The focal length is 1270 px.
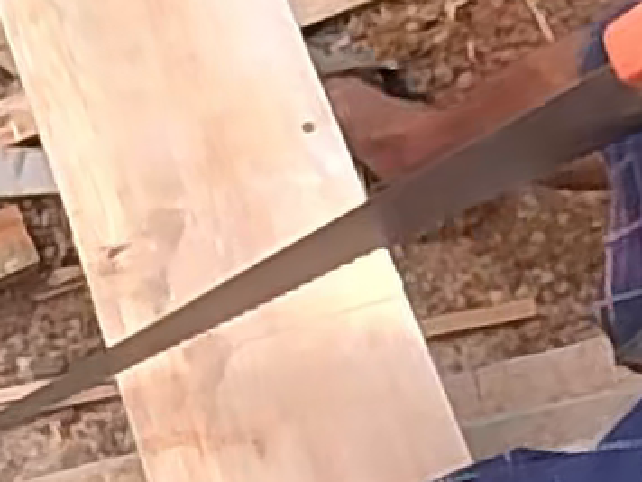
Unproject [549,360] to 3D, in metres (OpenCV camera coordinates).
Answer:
(0.160, 0.086, 0.938)

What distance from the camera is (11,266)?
1.09m

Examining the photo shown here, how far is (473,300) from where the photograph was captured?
1154mm

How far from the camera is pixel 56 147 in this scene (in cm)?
70.1

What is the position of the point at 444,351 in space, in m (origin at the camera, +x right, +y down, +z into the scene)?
(0.104, 0.095, 1.121)

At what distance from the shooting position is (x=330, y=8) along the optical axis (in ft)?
4.04

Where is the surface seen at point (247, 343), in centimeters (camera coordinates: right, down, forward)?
(-3.8, 5.3, 66.0)

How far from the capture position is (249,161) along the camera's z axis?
71.0cm

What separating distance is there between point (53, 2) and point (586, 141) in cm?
33.4

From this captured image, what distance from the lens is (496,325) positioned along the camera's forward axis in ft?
3.75

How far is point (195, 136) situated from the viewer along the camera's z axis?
70.1cm

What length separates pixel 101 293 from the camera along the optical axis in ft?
2.17

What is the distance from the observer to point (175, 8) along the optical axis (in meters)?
0.72
